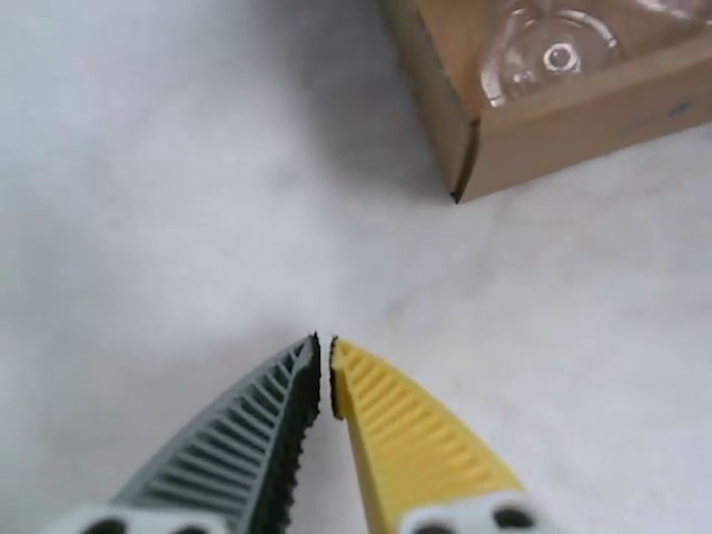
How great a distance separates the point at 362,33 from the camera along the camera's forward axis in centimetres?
15.8

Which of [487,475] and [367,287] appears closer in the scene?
[487,475]

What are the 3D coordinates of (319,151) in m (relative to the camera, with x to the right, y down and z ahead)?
(-0.008, -0.033, 0.154)

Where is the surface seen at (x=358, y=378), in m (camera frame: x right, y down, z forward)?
(0.003, 0.027, 0.115)

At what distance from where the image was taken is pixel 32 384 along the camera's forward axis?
0.155 metres

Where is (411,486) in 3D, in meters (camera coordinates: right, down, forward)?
(0.011, 0.038, 0.086)

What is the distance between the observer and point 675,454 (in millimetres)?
138

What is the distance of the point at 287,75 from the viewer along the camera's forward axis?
6.23 inches

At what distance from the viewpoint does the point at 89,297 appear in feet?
0.508

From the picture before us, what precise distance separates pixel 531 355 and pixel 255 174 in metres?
0.095

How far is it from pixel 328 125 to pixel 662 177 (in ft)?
0.317

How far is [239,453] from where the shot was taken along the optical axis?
0.302ft

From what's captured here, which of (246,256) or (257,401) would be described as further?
(246,256)

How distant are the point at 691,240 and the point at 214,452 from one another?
13.5 centimetres

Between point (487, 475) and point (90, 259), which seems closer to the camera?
point (487, 475)

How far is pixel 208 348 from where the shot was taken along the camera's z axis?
0.151 meters

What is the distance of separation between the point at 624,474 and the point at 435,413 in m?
0.072

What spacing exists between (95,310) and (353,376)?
0.287ft

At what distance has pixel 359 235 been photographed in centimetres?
15.0

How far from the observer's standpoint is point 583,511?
138 millimetres

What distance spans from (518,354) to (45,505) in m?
0.147
